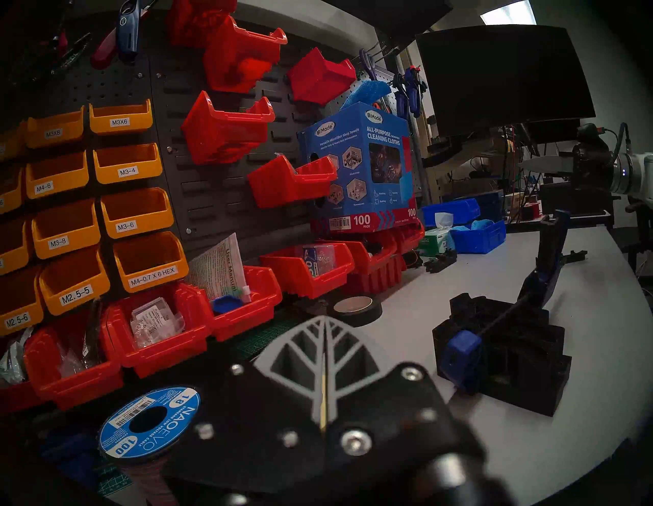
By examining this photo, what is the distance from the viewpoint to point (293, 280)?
0.415 m

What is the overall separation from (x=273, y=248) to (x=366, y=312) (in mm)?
246

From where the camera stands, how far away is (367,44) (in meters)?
1.004

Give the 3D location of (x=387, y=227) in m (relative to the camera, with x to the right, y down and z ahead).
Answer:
(0.122, -0.052, 0.485)

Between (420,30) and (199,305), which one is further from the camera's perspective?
(420,30)

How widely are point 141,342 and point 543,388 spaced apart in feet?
1.476

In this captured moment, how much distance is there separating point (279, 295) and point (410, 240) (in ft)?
1.181

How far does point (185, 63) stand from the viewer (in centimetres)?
41.6

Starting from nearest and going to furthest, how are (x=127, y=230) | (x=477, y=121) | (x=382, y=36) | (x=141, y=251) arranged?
(x=127, y=230)
(x=141, y=251)
(x=477, y=121)
(x=382, y=36)

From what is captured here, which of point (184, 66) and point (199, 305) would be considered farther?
point (184, 66)

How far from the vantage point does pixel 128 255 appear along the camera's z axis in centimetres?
33.4

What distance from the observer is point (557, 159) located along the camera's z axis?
32.8 centimetres

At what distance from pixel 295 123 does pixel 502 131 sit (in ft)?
3.963

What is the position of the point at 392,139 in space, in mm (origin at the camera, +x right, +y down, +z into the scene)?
(137, -236, 492)

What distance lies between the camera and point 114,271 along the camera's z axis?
33.7 centimetres

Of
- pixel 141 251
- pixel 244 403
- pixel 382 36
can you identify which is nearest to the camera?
pixel 244 403

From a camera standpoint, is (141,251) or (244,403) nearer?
(244,403)

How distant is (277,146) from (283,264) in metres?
0.303

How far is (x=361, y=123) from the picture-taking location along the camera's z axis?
1.396 ft

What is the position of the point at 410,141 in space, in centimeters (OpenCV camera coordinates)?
(34.0, -45.3, 95.8)

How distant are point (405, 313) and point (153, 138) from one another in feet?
1.819

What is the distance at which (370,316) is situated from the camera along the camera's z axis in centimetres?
45.3

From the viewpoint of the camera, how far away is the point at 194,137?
0.390 m
